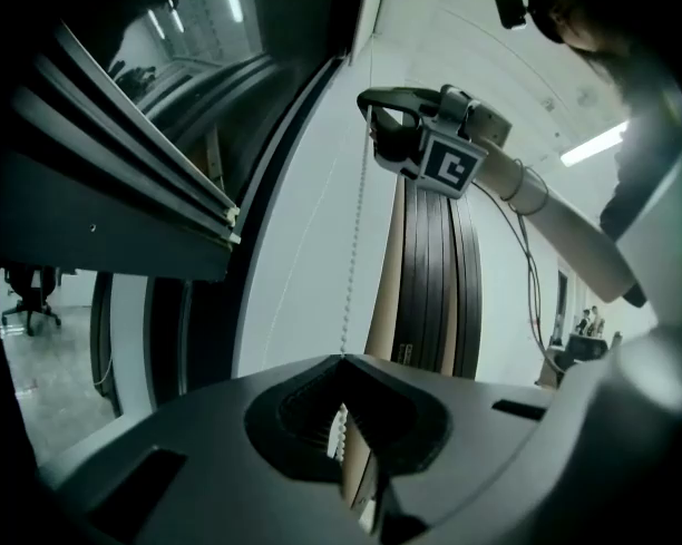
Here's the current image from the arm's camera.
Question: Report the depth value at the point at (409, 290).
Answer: About 0.414 m

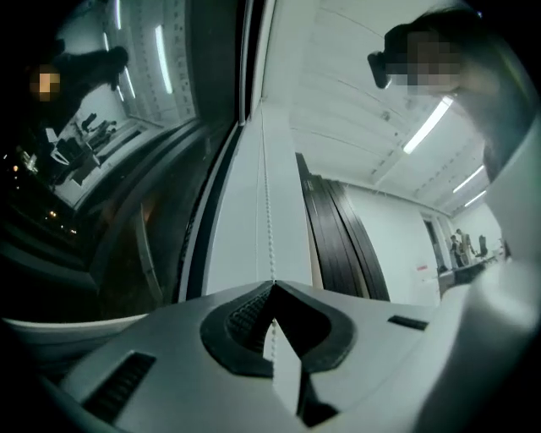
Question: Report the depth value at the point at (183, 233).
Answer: About 0.227 m

